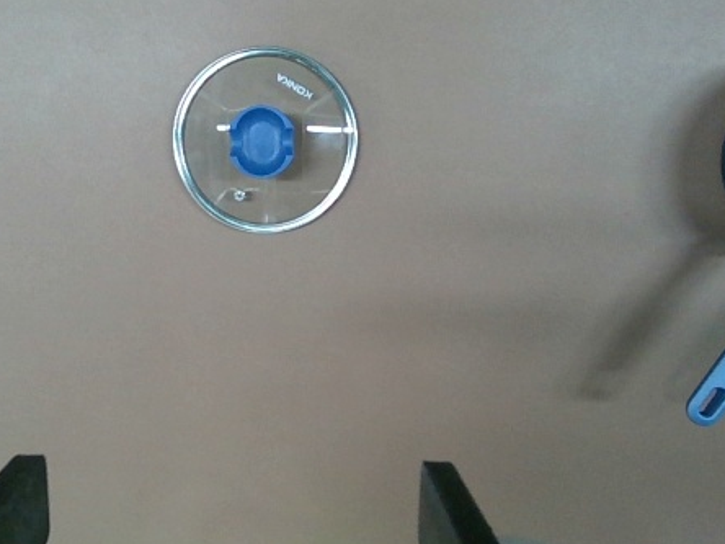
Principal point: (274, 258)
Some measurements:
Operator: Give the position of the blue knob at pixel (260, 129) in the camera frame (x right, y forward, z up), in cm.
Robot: -1.2, 53.9, 10.9
